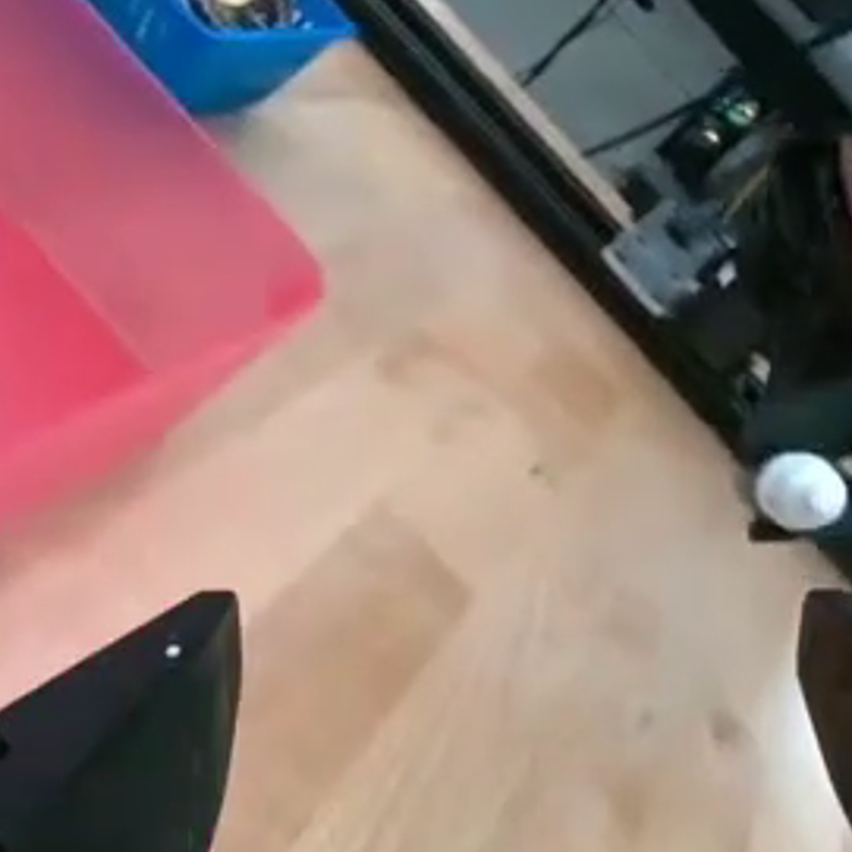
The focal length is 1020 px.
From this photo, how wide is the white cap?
21 millimeters.
